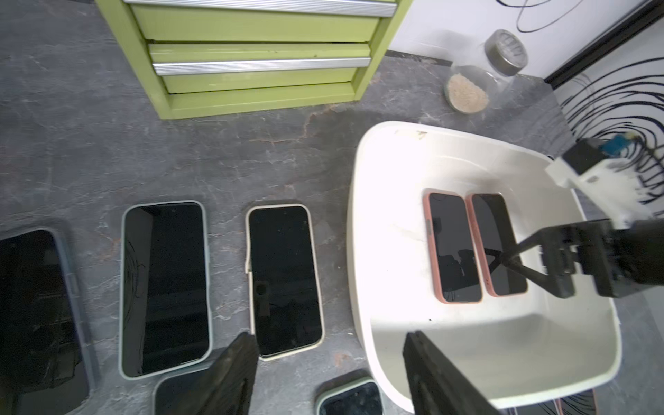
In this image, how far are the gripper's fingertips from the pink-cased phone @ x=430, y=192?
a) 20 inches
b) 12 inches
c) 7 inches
b) 12 inches
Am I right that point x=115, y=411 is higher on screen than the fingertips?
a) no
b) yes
a) no
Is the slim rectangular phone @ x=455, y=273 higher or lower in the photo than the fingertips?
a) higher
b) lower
a) higher
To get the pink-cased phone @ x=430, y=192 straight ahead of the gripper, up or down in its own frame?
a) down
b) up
a) down
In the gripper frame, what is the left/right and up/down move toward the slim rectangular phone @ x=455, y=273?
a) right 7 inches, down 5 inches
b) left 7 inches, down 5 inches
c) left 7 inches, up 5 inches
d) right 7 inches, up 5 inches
a) right 7 inches, down 5 inches
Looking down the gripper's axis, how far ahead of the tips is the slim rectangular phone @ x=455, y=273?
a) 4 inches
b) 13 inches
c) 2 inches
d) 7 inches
d) 7 inches
